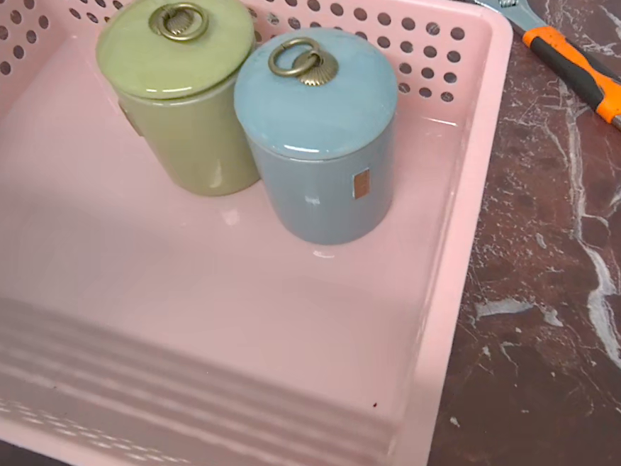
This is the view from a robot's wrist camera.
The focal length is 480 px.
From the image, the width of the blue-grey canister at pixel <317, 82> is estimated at 6.9 centimetres.
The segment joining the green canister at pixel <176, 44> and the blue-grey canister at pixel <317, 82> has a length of 7.5 centimetres.
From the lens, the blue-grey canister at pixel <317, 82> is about 22.3 centimetres away.
